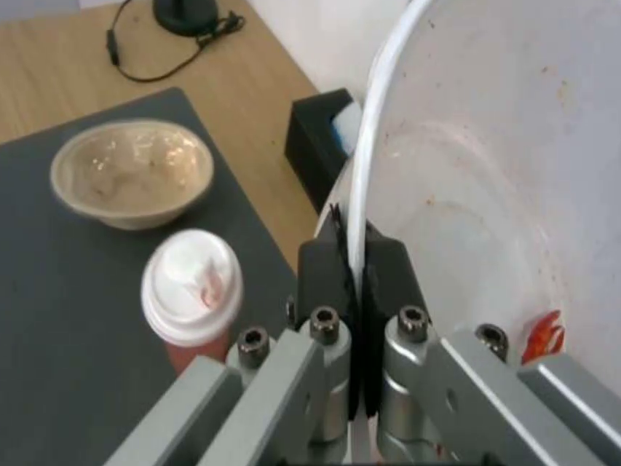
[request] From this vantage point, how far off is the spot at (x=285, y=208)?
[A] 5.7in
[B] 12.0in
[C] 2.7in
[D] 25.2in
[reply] [D]
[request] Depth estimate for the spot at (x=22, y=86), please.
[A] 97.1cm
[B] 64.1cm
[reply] [B]
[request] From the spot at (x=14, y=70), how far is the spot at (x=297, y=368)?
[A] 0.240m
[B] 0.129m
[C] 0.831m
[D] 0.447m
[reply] [C]
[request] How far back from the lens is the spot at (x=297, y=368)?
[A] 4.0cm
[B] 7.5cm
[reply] [B]
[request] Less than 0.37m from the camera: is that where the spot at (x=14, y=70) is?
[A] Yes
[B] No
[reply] [B]
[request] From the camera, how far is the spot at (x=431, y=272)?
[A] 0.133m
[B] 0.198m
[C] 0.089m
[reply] [B]
